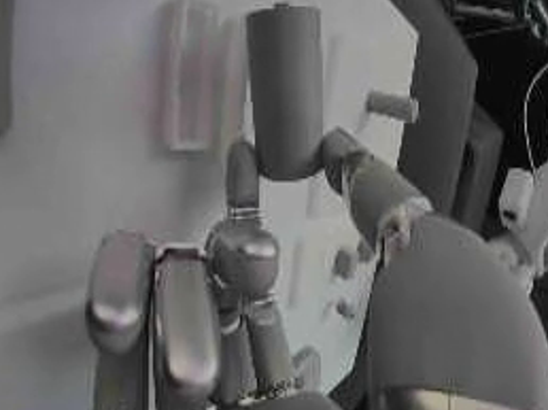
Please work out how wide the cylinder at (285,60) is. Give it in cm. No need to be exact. 3 centimetres.
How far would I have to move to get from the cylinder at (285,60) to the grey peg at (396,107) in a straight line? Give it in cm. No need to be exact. 14 centimetres.
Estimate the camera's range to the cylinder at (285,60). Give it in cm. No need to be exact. 11 centimetres.
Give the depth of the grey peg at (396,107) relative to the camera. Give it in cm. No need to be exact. 21 centimetres.
